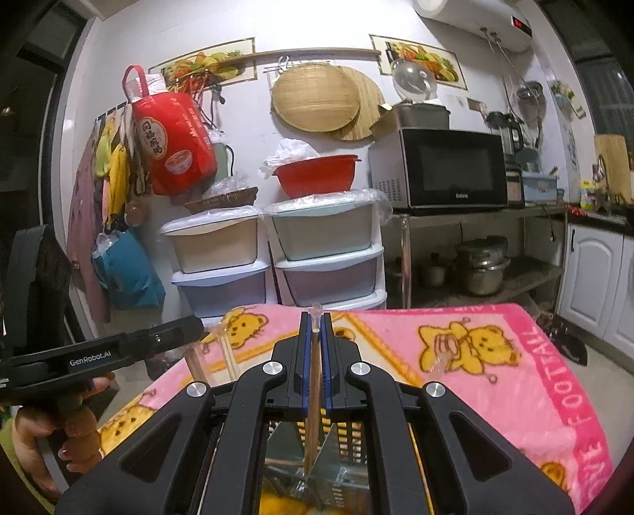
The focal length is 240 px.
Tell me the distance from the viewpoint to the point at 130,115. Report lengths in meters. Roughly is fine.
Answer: ~0.79 m
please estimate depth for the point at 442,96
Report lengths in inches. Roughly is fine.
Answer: ~38 in
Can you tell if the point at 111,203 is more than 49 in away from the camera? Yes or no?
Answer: no
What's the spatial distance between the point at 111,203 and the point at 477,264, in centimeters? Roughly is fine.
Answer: ~156 cm
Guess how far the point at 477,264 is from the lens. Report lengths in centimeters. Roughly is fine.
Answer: ~80 cm
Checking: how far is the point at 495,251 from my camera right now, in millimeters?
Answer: ~753 mm
